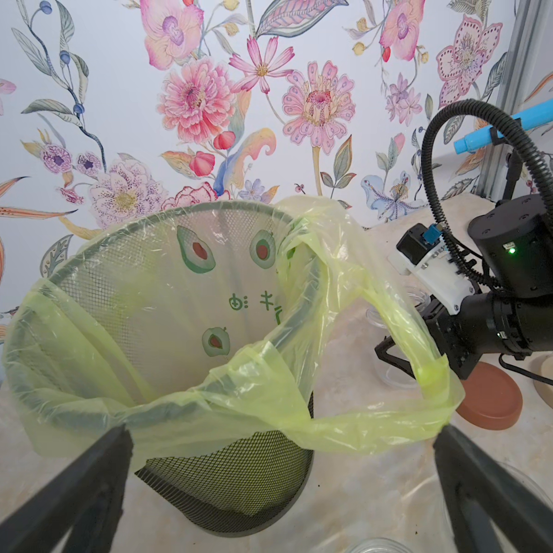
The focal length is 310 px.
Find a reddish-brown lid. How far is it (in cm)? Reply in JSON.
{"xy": [489, 408], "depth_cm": 38.0}
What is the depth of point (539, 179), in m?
0.20
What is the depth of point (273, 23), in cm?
48.1
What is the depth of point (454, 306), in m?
0.32
